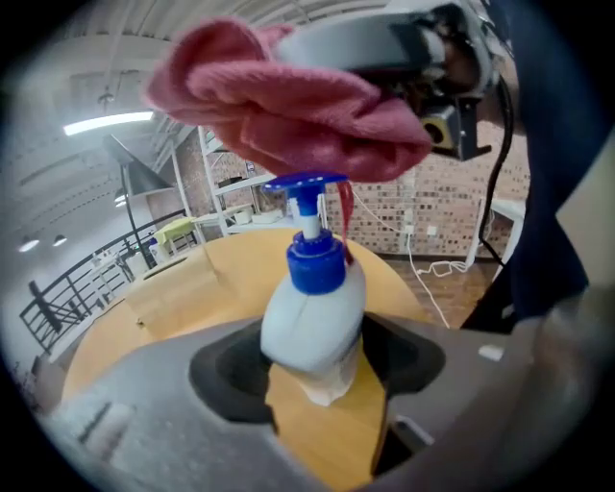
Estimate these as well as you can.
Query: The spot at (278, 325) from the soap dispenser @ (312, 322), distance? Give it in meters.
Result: ~0.018 meters
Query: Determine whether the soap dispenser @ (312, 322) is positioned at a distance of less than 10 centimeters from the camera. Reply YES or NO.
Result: YES
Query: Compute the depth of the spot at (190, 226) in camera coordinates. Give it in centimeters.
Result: ~188.9 centimeters
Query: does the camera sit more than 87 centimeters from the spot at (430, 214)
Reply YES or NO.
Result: YES
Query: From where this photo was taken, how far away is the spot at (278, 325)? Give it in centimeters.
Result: ~6.7 centimeters
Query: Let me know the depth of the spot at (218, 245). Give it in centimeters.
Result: ~58.0 centimeters
